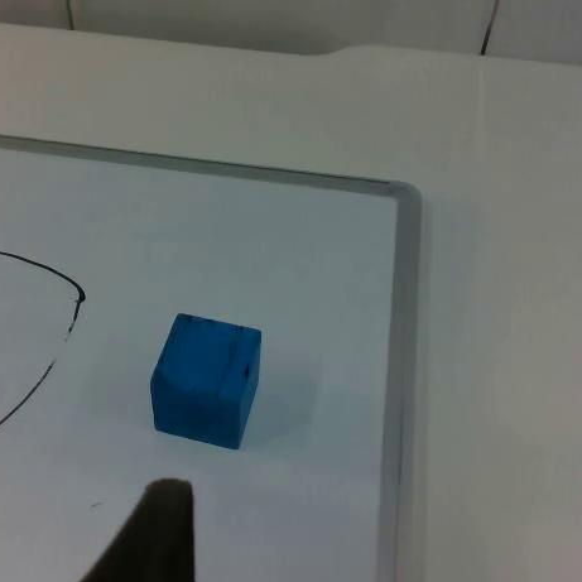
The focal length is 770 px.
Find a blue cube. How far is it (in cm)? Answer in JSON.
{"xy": [206, 380], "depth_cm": 39.2}
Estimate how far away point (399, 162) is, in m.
0.583
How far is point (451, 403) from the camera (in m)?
0.444
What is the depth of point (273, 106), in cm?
63.0
